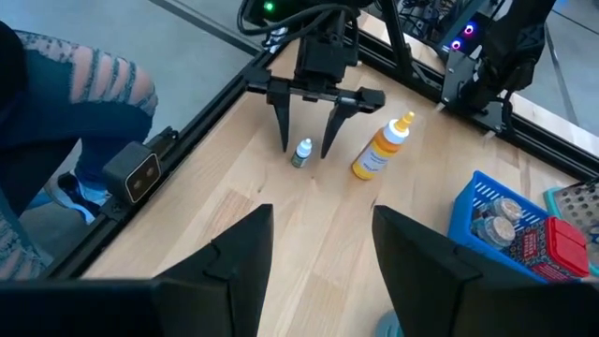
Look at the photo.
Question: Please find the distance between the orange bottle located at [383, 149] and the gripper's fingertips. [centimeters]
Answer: 28.0 cm

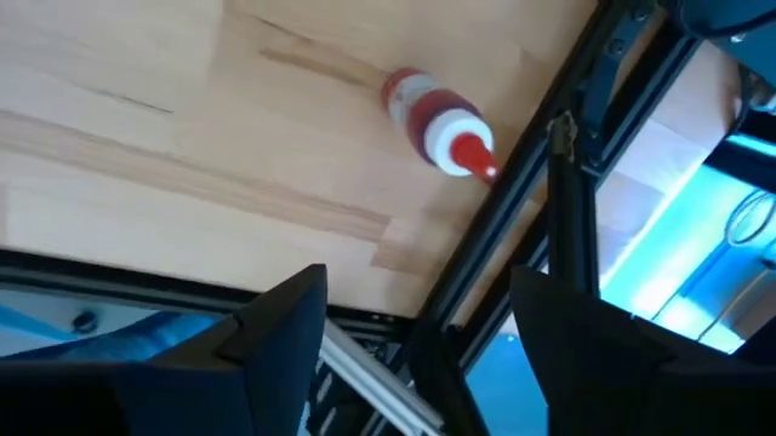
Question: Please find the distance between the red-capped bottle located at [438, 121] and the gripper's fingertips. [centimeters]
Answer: 9.0 cm

